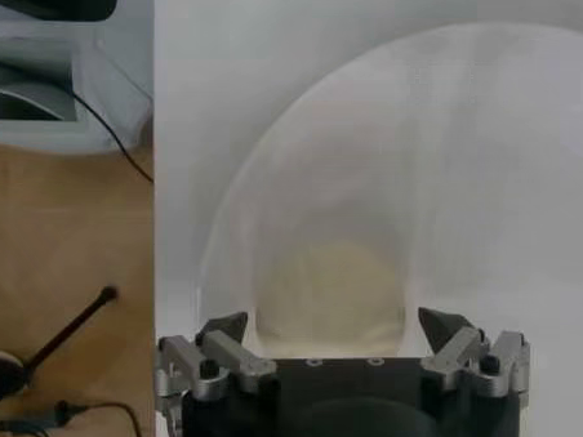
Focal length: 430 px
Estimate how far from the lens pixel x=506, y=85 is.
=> 219 millimeters
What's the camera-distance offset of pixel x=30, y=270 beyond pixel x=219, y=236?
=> 801 millimeters
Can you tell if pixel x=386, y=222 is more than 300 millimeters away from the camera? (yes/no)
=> no
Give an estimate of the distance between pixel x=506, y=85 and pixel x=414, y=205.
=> 79 millimeters
